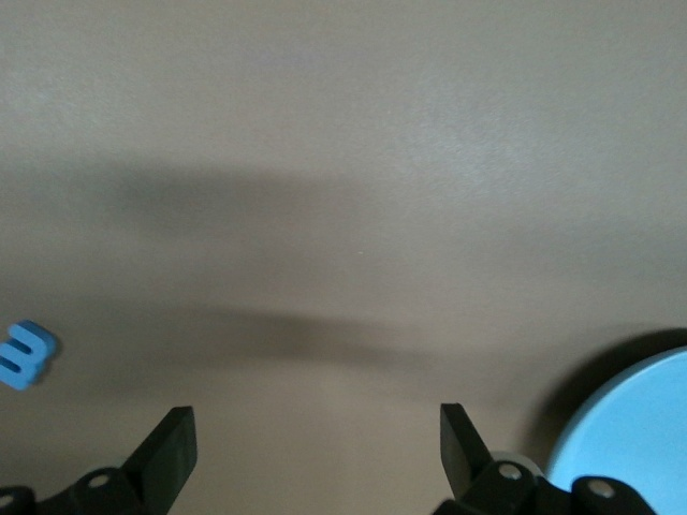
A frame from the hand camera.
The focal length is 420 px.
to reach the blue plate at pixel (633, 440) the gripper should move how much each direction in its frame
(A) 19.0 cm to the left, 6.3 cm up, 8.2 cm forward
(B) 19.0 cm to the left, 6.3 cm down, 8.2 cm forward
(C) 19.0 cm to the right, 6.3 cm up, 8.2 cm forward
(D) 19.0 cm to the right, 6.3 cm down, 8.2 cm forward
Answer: (D) 19.0 cm to the right, 6.3 cm down, 8.2 cm forward
